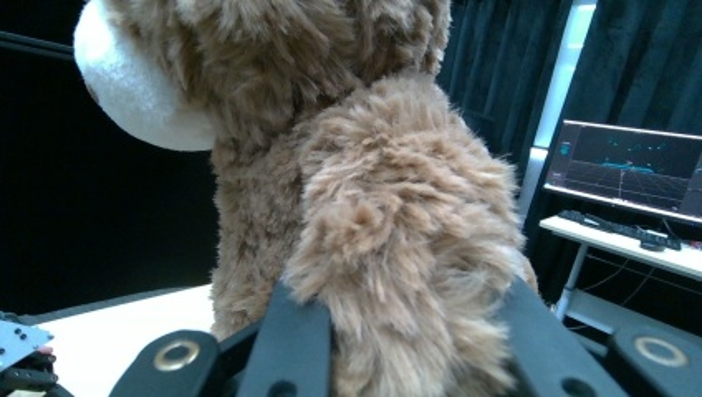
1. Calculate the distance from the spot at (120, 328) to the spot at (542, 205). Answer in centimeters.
approximately 194.0cm
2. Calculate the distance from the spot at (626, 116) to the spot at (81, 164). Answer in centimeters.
approximately 217.4cm
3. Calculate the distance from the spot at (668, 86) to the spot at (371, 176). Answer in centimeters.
approximately 211.5cm
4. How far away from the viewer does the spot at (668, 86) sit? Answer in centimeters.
approximately 158.2cm
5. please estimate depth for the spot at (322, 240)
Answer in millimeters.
approximately 71mm
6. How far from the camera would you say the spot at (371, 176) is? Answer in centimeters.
approximately 7.5cm
